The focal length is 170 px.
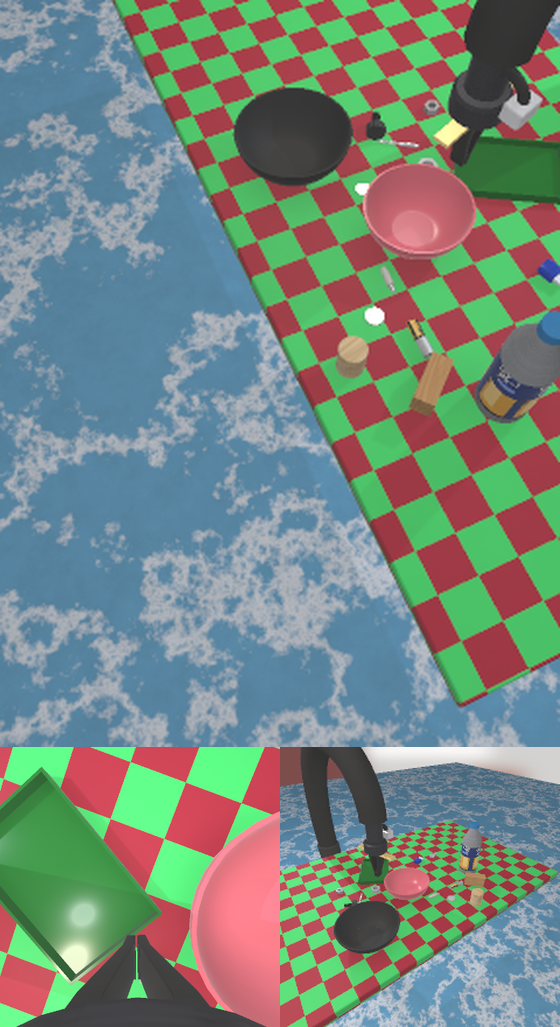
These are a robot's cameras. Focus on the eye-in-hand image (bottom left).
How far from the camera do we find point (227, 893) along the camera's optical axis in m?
0.150

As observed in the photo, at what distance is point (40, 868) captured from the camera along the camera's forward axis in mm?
149

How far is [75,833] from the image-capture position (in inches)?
5.77

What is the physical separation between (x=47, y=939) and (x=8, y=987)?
64mm

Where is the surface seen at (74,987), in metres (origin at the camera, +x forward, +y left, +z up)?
(0.163, 0.061, -0.094)

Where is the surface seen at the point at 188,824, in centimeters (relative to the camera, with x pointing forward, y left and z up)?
(14.9, -4.1, 5.4)

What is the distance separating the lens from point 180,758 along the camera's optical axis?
0.471ft

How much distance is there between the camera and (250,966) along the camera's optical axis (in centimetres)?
15.0

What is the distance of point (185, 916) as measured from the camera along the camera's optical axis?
0.513 ft

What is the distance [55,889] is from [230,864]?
14.7 centimetres

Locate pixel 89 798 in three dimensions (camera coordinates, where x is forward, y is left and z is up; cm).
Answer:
(14.7, 4.4, 7.6)

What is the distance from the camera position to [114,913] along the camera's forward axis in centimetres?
15.3

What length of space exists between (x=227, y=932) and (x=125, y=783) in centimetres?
15.4

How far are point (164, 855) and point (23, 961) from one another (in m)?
0.162

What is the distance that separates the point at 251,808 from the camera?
14.8 centimetres

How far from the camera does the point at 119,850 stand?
151 millimetres
